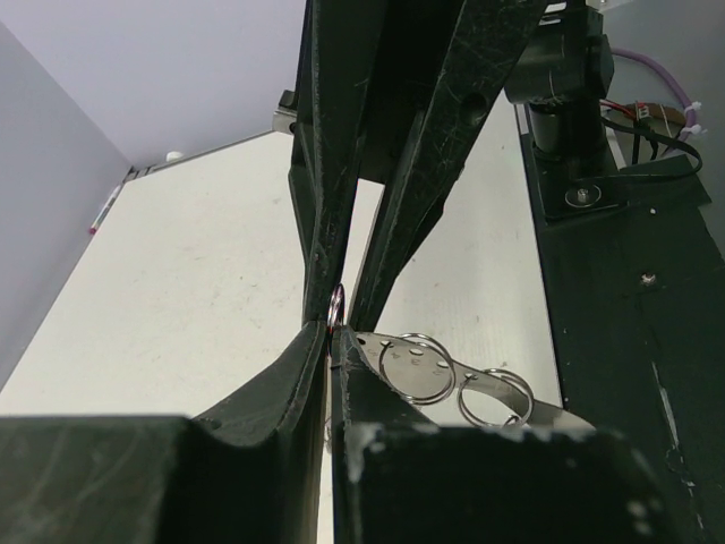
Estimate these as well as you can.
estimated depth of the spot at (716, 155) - 17.1 inches
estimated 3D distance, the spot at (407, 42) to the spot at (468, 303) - 12.5 inches
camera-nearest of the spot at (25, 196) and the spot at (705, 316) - the spot at (705, 316)
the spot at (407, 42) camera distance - 6.0 inches
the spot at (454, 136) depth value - 5.8 inches
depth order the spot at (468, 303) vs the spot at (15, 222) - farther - the spot at (15, 222)
